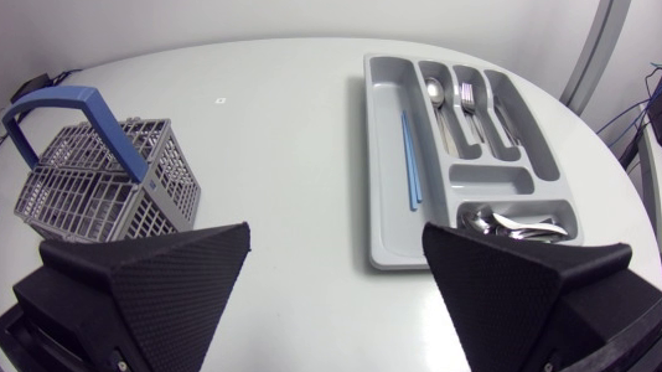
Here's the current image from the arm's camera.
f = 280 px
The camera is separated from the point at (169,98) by 18.6 inches.
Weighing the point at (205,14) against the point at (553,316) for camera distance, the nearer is the point at (553,316).
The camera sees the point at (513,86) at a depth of 16.1 inches.
